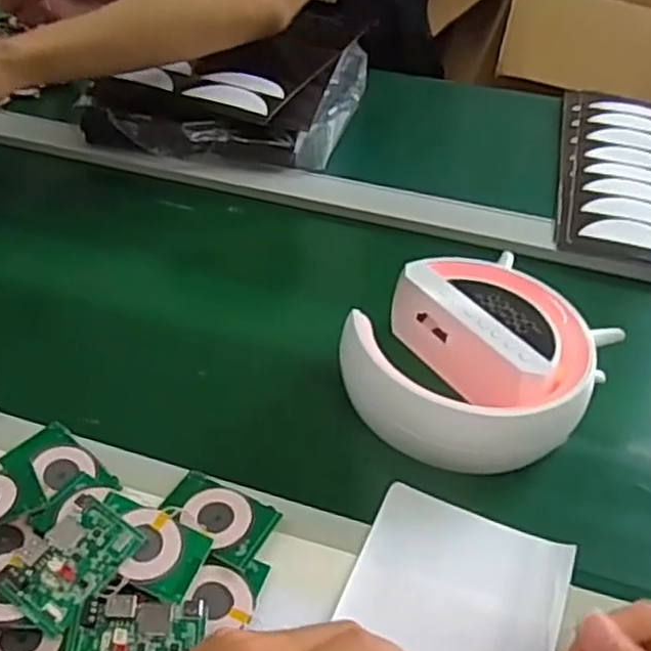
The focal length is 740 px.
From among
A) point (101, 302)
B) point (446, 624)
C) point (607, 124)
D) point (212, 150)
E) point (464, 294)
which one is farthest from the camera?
point (101, 302)

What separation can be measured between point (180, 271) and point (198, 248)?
3.7cm

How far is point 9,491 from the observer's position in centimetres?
37.9

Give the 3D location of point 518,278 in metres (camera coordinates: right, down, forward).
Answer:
(0.129, -0.032, 0.511)

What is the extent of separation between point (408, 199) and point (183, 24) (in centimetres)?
25.2

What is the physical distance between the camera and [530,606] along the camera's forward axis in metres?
0.383

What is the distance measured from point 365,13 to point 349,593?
0.747m

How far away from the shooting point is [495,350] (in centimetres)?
46.5

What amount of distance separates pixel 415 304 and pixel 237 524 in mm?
203

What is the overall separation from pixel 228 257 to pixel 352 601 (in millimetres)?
635

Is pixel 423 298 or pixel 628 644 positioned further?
pixel 423 298

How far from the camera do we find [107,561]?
13.94 inches

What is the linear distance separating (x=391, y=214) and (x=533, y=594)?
1.250 feet

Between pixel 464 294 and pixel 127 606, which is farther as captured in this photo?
pixel 464 294

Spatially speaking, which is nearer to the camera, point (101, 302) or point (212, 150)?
point (212, 150)

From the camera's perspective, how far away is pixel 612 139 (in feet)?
2.469

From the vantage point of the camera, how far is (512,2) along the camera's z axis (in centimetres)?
140.0

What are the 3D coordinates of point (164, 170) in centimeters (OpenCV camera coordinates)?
(-15.0, -14.4, 67.2)

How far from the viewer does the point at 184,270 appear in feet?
3.032

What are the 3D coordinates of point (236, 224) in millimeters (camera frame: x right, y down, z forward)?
(-115, -130, 941)

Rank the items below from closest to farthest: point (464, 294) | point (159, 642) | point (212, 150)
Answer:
1. point (159, 642)
2. point (464, 294)
3. point (212, 150)

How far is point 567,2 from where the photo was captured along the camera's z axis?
1445mm

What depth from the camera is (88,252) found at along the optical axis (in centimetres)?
83.4
